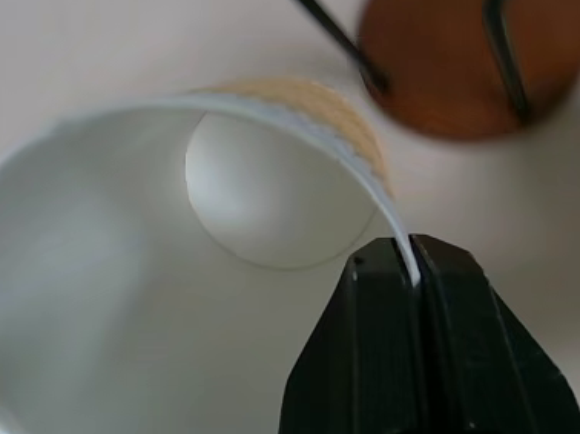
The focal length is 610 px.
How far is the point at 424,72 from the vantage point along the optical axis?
0.264 m

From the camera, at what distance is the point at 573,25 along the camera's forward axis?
0.240m

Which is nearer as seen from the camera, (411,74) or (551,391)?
(551,391)

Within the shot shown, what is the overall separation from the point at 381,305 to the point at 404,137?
210mm

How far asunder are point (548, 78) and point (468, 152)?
44 mm

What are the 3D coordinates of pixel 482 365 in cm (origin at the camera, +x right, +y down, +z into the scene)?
(2.0, 1.6, 6.2)

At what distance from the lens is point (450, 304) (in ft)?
0.227

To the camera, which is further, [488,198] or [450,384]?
[488,198]

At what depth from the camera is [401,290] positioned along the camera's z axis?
7.3 centimetres

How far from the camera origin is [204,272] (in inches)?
6.42

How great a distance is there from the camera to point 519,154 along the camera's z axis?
25.0 centimetres

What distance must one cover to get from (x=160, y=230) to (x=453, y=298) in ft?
0.329

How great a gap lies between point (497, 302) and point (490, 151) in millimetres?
200

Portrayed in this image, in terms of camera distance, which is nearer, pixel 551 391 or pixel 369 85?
pixel 551 391

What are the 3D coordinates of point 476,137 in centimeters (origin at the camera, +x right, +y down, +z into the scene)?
(8.0, -3.4, 25.4)

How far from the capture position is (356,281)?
0.246 feet

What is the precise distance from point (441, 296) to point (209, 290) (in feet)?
0.320

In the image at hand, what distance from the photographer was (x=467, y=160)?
10.21 inches

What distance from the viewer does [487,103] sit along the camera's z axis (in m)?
0.253

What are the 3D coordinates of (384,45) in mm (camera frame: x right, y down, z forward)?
(43, -78, 272)

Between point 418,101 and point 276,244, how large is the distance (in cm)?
12.5
